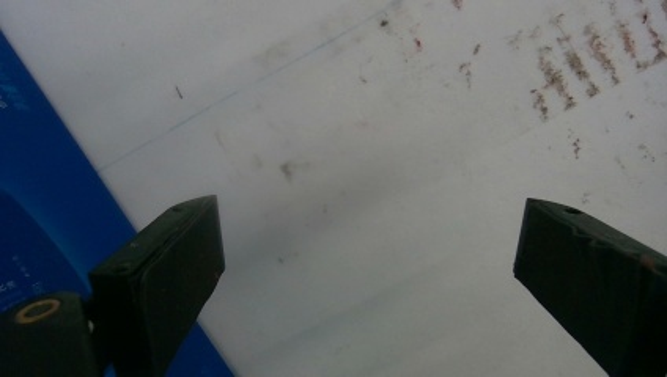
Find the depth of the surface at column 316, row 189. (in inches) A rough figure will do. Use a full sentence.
Looking through the camera, the surface at column 316, row 189 is about 6in away.
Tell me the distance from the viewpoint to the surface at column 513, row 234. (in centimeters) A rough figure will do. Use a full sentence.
The camera is separated from the surface at column 513, row 234 by 16cm.
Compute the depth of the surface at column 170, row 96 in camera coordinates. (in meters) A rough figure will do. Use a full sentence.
The camera sees the surface at column 170, row 96 at a depth of 0.15m.
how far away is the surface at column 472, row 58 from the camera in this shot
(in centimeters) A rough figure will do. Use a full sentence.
The estimated depth of the surface at column 472, row 58 from the camera is 15cm.
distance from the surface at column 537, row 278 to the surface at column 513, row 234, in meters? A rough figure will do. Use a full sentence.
The Euclidean distance from the surface at column 537, row 278 to the surface at column 513, row 234 measures 0.08m.
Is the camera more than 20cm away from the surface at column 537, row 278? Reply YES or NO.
NO
